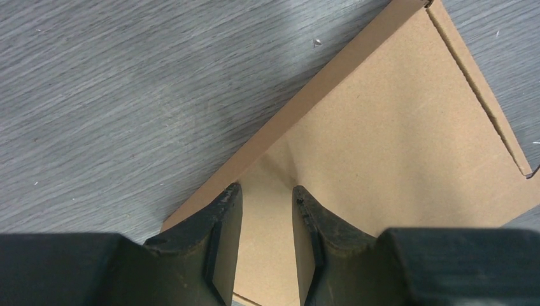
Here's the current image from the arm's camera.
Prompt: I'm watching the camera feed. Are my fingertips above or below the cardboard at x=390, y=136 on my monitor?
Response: In the photo, the fingertips are below the cardboard at x=390, y=136.

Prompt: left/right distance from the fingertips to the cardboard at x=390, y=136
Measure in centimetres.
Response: Maybe 6.5 centimetres right.

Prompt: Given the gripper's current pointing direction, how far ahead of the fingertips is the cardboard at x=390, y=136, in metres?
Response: The cardboard at x=390, y=136 is 0.017 metres ahead.

